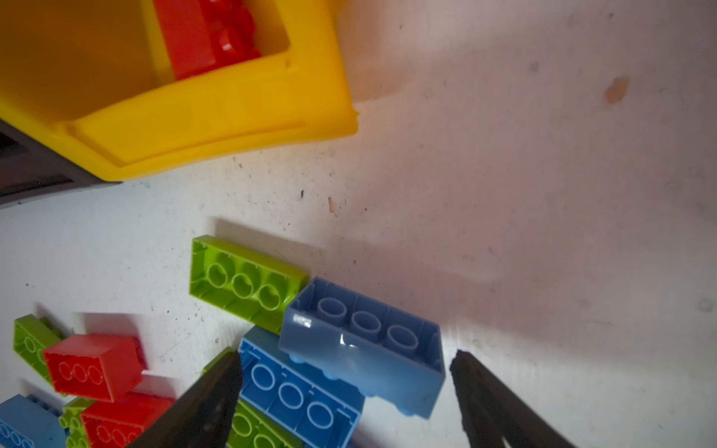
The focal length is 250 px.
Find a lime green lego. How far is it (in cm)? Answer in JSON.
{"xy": [240, 280], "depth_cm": 13.6}
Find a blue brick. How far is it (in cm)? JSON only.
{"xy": [372, 346], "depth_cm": 9.6}
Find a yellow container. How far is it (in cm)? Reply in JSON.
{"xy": [90, 92], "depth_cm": 10.4}
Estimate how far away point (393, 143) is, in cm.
10.8
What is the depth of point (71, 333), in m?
0.21
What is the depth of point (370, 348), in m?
0.10
